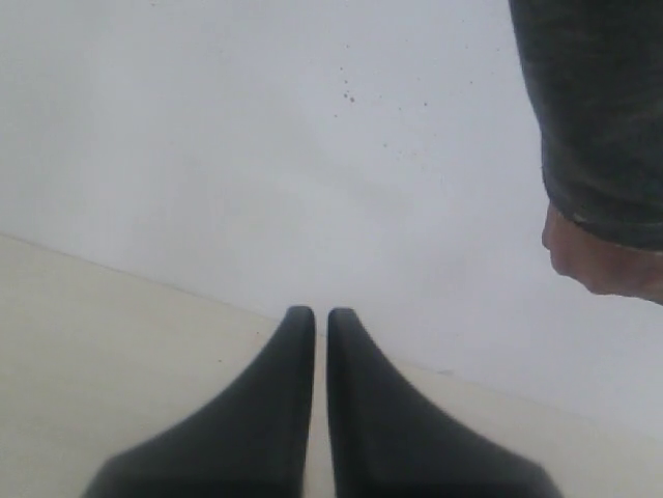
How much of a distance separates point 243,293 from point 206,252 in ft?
0.232

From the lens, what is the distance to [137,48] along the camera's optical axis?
1.768 ft

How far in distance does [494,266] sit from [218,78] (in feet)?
1.331

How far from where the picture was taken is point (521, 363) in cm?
71.0

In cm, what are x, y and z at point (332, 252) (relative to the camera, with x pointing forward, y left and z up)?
(63.2, -0.3, -3.3)

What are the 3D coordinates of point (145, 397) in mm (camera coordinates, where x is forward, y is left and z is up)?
(461, 165, -154)

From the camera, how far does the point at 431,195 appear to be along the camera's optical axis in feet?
2.015

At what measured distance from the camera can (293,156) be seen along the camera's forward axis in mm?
586

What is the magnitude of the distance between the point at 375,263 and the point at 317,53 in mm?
259

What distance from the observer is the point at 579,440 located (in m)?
0.689

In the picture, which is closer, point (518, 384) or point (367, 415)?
point (367, 415)

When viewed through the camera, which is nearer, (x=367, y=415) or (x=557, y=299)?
(x=367, y=415)

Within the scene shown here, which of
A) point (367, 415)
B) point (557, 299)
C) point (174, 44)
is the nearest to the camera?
point (367, 415)

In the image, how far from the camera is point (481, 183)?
613 millimetres

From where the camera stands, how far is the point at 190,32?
53.7 cm

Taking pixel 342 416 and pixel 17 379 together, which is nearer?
pixel 342 416

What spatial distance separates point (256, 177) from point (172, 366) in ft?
0.735

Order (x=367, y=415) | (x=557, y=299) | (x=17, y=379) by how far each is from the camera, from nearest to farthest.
(x=367, y=415), (x=17, y=379), (x=557, y=299)

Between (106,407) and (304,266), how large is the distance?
0.276 metres

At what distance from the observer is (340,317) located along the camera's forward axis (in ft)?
0.365

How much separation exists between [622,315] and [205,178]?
575mm

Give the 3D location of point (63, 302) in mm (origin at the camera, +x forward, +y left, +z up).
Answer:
(553, 286, -82)

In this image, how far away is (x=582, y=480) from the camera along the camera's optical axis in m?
0.596
